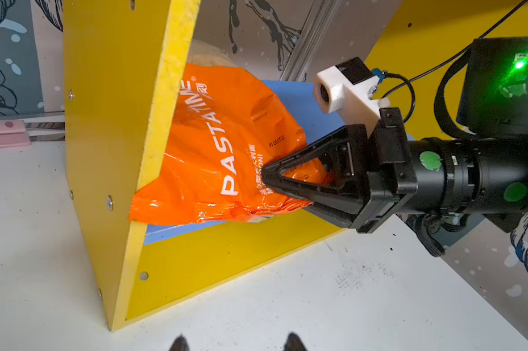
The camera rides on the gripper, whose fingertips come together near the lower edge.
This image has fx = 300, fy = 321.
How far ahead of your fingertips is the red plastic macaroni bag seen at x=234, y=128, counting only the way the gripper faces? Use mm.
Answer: Roughly 176 millimetres.
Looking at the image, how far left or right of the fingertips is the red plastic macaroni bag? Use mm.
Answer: It's 3 millimetres to the right.
